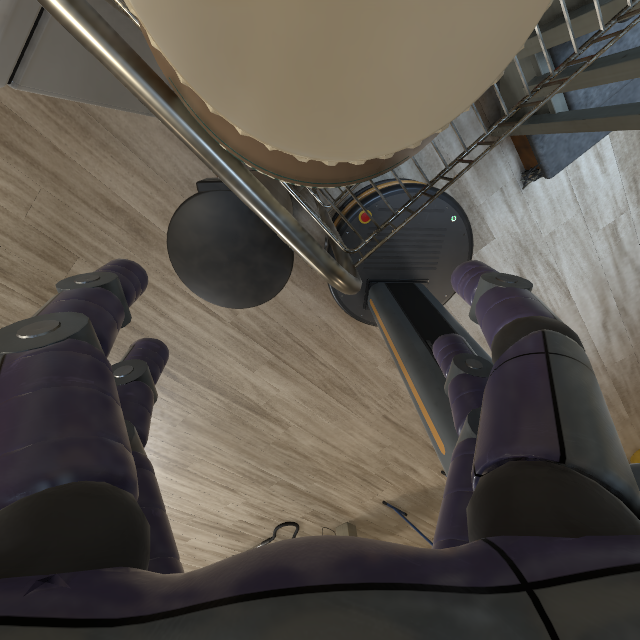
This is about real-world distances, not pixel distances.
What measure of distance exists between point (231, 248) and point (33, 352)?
0.659 m

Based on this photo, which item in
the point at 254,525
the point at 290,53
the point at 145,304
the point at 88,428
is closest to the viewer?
the point at 88,428

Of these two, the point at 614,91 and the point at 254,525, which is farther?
the point at 254,525

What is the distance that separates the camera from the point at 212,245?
0.675 metres

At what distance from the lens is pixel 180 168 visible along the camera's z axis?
1118 millimetres

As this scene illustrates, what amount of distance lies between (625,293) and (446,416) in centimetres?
180.8

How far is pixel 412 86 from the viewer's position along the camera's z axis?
0.337ft

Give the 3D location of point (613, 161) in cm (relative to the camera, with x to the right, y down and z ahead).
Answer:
(127.0, -68.6, 122.6)

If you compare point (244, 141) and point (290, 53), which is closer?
point (290, 53)

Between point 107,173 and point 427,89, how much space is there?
141.6 cm

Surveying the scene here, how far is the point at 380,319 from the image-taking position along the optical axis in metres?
0.998

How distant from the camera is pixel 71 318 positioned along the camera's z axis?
0.080 m

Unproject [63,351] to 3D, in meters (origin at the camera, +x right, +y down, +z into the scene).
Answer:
(-0.060, 0.007, 0.066)

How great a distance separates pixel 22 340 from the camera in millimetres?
70

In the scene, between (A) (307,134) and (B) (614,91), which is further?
(B) (614,91)

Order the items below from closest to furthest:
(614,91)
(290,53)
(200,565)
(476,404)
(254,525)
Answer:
(290,53) < (476,404) < (614,91) < (254,525) < (200,565)

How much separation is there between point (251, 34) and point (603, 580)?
144 millimetres

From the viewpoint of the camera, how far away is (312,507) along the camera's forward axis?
257.6 cm

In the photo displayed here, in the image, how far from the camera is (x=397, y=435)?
211.7cm

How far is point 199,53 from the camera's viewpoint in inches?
3.69

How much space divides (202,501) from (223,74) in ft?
9.702

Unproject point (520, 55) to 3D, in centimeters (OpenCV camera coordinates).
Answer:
(54.7, -72.1, 77.3)

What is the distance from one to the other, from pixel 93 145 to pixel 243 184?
1.311 meters
